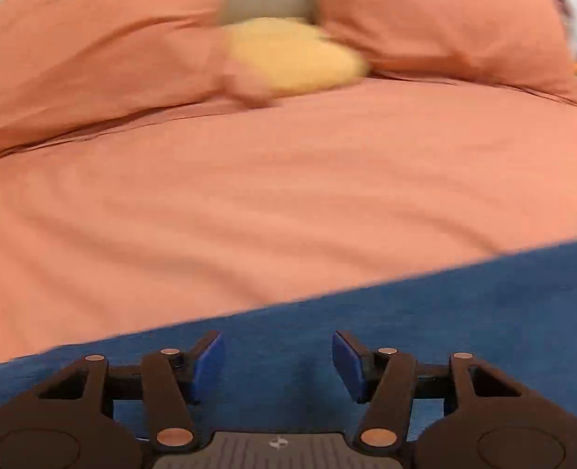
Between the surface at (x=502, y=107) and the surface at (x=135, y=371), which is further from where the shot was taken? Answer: The surface at (x=502, y=107).
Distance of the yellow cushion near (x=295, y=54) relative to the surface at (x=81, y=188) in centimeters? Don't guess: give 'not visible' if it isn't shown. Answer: 35.9 cm.
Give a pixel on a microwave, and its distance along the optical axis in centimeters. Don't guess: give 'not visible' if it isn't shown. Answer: not visible
